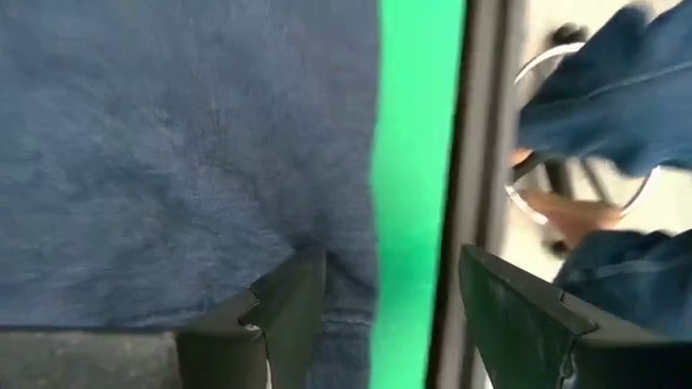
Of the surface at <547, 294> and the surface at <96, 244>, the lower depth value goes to the surface at <547, 294>.
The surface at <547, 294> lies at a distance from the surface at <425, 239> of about 6 centimeters.
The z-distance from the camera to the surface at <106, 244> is 11 centimeters.
